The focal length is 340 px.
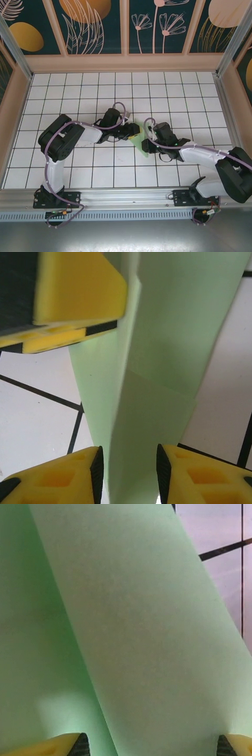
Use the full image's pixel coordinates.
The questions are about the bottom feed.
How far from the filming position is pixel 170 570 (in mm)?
83

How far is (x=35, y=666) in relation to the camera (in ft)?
0.308

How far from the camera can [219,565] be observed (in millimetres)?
198

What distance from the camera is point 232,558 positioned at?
0.216m

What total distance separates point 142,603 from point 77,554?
0.76 inches

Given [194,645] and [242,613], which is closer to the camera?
[194,645]

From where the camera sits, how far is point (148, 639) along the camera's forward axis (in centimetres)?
8.5

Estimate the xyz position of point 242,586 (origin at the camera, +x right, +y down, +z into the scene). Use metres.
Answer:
(0.084, -0.031, 0.241)

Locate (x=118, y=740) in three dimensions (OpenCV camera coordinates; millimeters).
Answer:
(-2, 31, 97)

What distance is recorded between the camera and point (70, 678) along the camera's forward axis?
0.346ft

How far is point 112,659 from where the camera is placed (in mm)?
87

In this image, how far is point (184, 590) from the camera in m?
0.085

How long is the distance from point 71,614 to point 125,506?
28 millimetres

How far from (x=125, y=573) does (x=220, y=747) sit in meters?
0.052

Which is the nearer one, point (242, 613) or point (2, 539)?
point (2, 539)

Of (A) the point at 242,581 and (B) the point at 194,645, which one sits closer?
(B) the point at 194,645

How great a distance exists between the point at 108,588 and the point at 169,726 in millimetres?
40
